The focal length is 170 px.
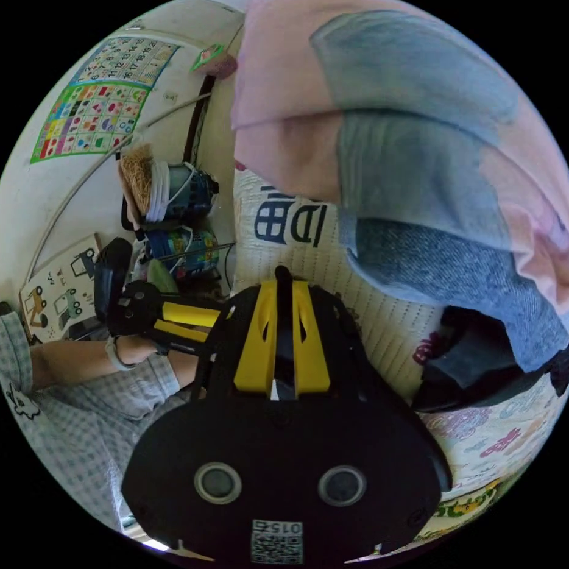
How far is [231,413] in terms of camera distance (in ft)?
0.146

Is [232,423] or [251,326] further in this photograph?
[251,326]

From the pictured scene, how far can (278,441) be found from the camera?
38 mm

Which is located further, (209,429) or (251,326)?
(251,326)

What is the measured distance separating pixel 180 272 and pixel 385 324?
0.886 metres

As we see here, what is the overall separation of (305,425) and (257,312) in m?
0.061

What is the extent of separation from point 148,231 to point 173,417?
887 mm

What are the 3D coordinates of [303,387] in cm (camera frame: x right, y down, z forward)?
(0.7, 3.9, 5.9)

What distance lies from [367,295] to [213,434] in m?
0.099

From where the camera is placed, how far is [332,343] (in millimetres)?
76

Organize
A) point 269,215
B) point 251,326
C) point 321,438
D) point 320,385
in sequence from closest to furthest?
point 321,438 → point 320,385 → point 251,326 → point 269,215

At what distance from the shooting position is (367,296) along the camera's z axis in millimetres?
95

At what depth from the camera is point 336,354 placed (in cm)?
7.0

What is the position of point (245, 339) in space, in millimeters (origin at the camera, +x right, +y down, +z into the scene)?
(-19, 26, 78)

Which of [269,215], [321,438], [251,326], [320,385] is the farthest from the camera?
[269,215]

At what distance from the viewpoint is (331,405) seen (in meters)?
0.047

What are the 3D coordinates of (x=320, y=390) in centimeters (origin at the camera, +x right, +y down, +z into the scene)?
(1.4, 4.1, 5.8)

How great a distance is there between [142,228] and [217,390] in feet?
2.910

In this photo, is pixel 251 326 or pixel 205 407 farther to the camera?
pixel 251 326

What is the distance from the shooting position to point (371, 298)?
93mm

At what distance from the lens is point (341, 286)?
0.105m

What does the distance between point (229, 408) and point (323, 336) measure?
0.169 feet

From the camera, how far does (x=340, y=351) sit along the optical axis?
2.83 inches
